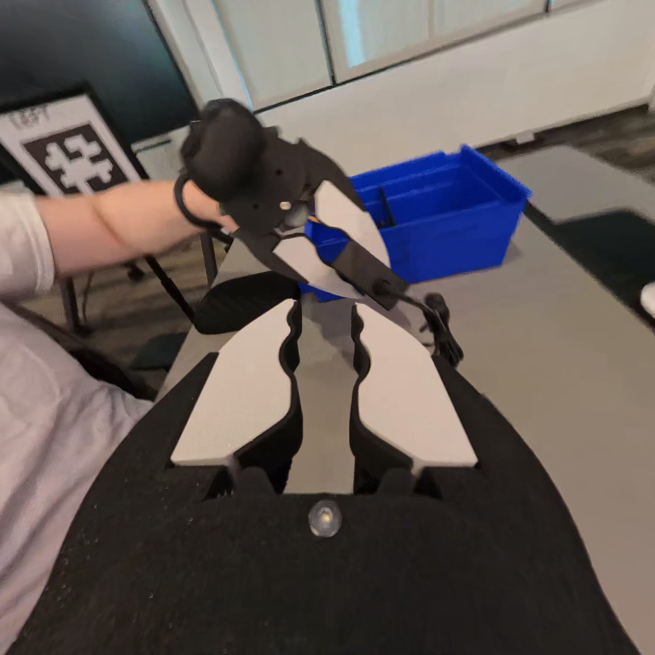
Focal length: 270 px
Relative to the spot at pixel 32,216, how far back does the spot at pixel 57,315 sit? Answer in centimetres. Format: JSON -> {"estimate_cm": 187.5}
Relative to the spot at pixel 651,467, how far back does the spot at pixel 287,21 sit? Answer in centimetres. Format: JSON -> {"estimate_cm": 179.3}
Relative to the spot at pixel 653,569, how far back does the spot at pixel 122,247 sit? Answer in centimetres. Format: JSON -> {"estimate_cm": 20.2}
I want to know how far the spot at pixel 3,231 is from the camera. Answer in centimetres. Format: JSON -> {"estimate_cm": 30.9}
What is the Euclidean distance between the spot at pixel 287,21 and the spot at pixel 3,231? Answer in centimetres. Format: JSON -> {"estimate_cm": 271.1}
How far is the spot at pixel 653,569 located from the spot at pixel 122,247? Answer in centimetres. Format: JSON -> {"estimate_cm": 58.6}
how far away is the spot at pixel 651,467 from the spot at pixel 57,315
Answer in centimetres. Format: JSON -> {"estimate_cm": 312.9}
